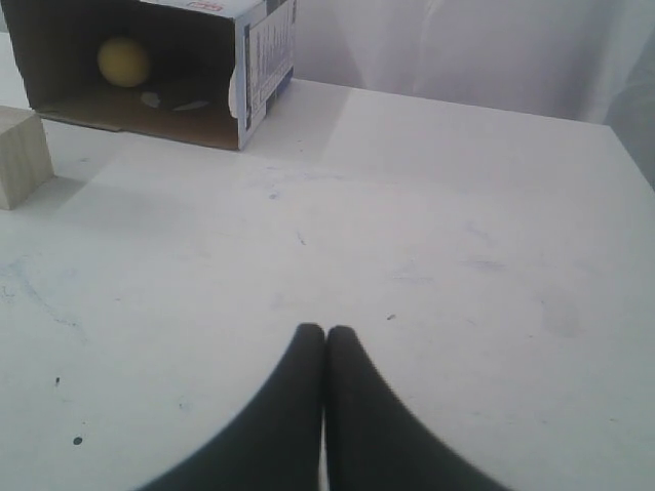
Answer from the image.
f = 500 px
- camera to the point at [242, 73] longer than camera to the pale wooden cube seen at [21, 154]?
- Yep.
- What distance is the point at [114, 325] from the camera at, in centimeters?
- 33.6 centimeters.
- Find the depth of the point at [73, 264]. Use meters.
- 0.377 meters.
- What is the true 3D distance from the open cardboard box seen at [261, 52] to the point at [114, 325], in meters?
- 0.325 meters.
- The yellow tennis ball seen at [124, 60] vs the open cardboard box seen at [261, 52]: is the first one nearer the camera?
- Nope.
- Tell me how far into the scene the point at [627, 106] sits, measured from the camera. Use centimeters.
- 70.3 centimeters.
